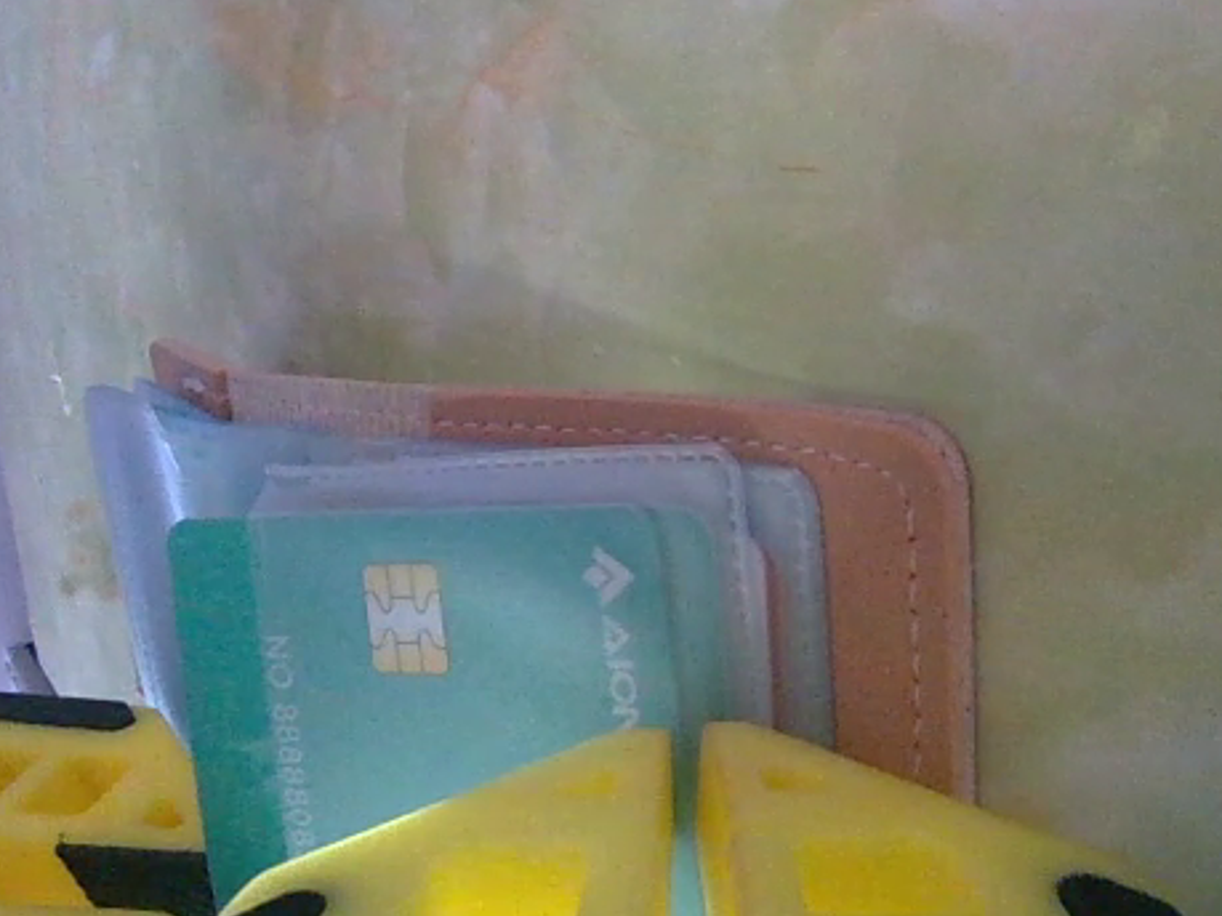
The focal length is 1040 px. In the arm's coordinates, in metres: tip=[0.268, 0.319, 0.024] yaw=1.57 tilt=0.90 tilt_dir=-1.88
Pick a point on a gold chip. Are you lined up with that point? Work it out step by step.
Gold chip: at (408, 621)
Spot straight below the gripper: (779, 731)
Error right in the image ~ -0.026 m
Error up in the image ~ 0.010 m
Image right, in the arm's axes = (cos(yaw), sin(yaw)) = (cos(1.57), sin(1.57)) = (0.001, 1.000)
Image up, in the arm's axes = (-sin(yaw), cos(yaw)) = (-1.000, 0.001)
Move = error right * image right + error up * image up = -0.026 * (0.001, 1.000) + 0.010 * (-1.000, 0.001) = (-0.010, -0.026) m
Goal = tip + move = (0.268, 0.319) + (-0.010, -0.026) = (0.258, 0.293) m
Length of the move = sqrt((-0.010)**2 + (-0.026)**2) = 0.028 m
Lined up (within 0.02 m)? 0.028 >= 0.02, so no
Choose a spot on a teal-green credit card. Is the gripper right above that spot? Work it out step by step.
Teal-green credit card: at (480, 648)
Spot straight below the gripper: (779, 731)
Error right in the image ~ -0.020 m
Error up in the image ~ 0.009 m
Image right, in the arm's axes = (cos(yaw), sin(yaw)) = (cos(1.57), sin(1.57)) = (0.001, 1.000)
Image up, in the arm's axes = (-sin(yaw), cos(yaw)) = (-1.000, 0.001)
Move = error right * image right + error up * image up = -0.020 * (0.001, 1.000) + 0.009 * (-1.000, 0.001) = (-0.009, -0.020) m
Goal = tip + move = (0.268, 0.319) + (-0.009, -0.020) = (0.259, 0.299) m
Length of the move = sqrt((-0.009)**2 + (-0.020)**2) = 0.022 m
Lined up (within 0.02 m)? 0.022 >= 0.02, so no
